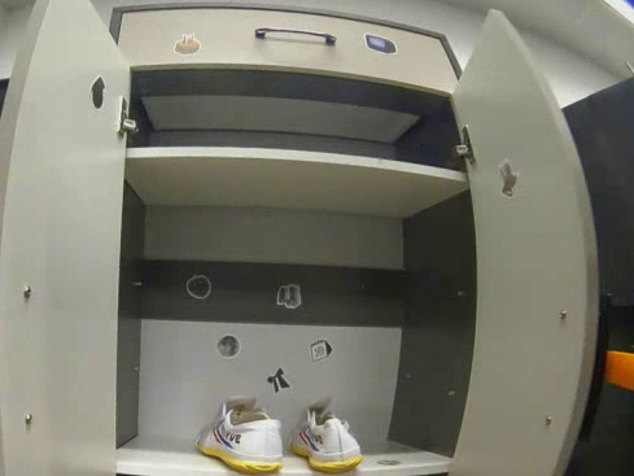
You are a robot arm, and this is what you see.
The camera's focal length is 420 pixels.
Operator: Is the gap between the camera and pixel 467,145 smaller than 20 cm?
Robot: No.
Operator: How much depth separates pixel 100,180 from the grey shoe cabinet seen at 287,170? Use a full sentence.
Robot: The additional distance from the camera to the grey shoe cabinet seen at 287,170, beyond pixel 100,180, is 18 cm.
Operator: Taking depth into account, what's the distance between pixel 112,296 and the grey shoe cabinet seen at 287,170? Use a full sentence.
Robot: Pixel 112,296 and the grey shoe cabinet seen at 287,170 are 28 cm apart.
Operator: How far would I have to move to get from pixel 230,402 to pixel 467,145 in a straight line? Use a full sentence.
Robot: In the real scene, pixel 230,402 and pixel 467,145 are separated by 52 cm, point to point.
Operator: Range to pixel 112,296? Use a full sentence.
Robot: From where the picture was taken, pixel 112,296 is about 39 cm away.
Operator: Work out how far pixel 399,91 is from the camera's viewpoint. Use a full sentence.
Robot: From where the picture was taken, pixel 399,91 is about 58 cm away.
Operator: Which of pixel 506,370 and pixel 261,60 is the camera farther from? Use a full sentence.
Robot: Between pixel 506,370 and pixel 261,60, the one lying at greater depth is pixel 261,60.
